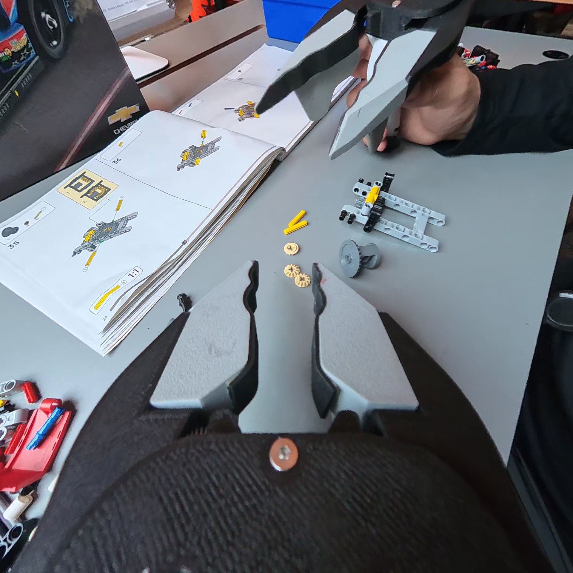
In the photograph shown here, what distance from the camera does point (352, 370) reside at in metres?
0.072

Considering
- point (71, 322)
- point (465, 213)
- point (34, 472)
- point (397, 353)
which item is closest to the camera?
point (397, 353)

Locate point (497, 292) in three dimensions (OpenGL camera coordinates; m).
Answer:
(0.161, -0.005, -0.184)

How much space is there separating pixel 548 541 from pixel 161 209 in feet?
1.430

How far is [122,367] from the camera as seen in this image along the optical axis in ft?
0.555

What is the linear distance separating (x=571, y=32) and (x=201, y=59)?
2.211 feet

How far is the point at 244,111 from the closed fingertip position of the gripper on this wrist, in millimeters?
287

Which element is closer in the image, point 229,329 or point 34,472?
point 229,329

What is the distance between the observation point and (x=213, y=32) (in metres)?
0.507

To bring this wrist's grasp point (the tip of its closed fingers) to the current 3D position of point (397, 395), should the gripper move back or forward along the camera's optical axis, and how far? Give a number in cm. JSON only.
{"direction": "back", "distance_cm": 8.7}

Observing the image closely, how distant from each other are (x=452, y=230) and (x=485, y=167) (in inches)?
4.15

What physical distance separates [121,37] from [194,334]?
1.563 feet

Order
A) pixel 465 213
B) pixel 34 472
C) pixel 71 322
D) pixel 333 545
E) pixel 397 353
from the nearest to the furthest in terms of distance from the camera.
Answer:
pixel 333 545, pixel 397 353, pixel 34 472, pixel 71 322, pixel 465 213

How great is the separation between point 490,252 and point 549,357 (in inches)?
3.77

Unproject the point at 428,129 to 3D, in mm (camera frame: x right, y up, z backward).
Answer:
(148, 163, -249)

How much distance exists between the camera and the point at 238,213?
0.786 ft

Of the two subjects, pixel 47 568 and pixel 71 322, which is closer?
pixel 47 568

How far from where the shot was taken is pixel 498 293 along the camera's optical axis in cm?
18.3

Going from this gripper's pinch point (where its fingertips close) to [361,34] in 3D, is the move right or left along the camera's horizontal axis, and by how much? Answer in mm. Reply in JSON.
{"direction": "right", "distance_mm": 63}

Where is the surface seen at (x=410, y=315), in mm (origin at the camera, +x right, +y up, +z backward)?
(92, -22, -178)

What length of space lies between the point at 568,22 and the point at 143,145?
2.503ft

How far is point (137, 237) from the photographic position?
0.732ft

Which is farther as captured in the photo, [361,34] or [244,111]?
[244,111]

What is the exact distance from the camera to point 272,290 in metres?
0.194

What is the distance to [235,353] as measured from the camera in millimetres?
77

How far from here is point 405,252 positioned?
0.206 meters

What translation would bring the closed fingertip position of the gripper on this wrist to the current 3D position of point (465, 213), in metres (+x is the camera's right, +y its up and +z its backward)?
(0.168, 0.053, -0.073)
